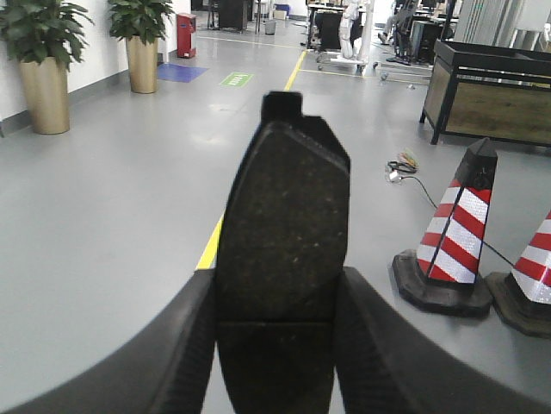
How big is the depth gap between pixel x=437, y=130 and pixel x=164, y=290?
1.9 metres
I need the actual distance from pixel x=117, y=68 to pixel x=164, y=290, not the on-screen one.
3.3 metres
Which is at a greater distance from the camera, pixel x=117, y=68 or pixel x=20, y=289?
pixel x=117, y=68
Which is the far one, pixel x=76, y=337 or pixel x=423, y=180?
pixel x=423, y=180
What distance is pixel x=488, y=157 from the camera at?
1.6 metres
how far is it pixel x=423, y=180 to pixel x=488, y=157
1.3 metres
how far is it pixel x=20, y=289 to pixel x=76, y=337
0.4 metres
